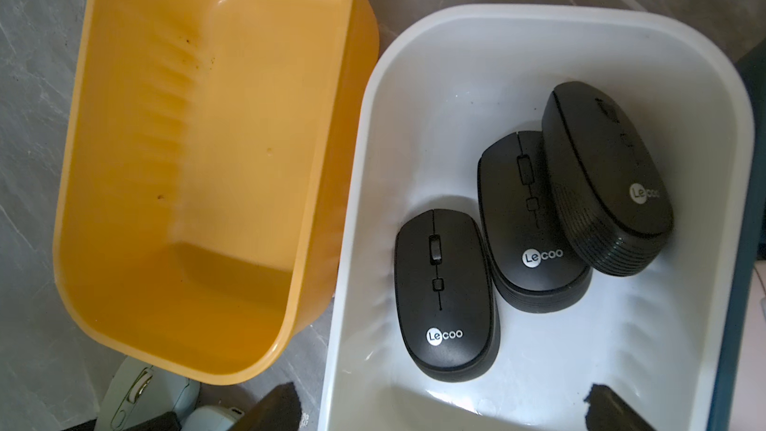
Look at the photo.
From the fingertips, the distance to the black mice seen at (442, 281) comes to 8.9 cm.
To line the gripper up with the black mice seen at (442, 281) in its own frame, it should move 0.6 cm right and 2.2 cm down.
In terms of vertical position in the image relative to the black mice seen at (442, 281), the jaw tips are further down.
